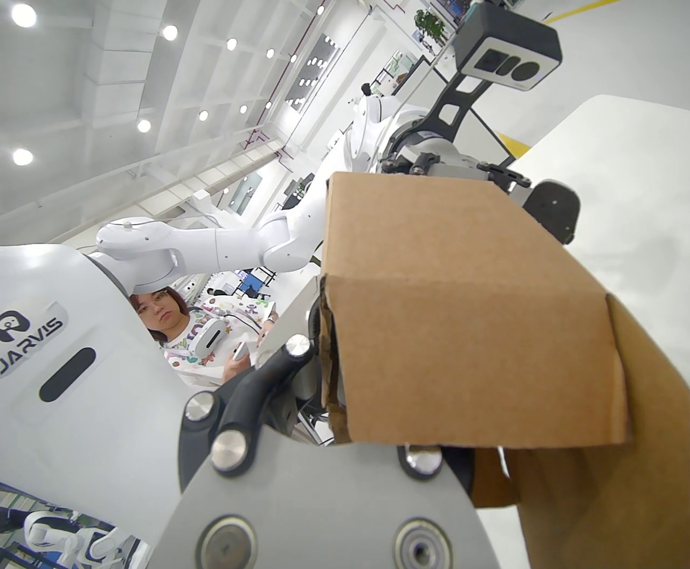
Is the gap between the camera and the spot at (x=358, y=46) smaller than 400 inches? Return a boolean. true
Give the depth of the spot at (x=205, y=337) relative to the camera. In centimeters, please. 88.6 centimeters
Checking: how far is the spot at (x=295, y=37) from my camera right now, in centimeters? 555.5 centimeters
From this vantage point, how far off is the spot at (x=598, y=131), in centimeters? 34.5 centimeters
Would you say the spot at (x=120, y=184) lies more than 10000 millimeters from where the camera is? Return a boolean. false
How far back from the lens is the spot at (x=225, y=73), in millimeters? 4752 millimeters
